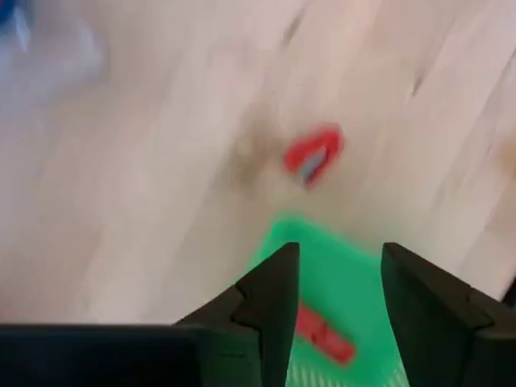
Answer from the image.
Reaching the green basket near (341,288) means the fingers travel 14 mm to the right, 92 mm down and 117 mm forward.
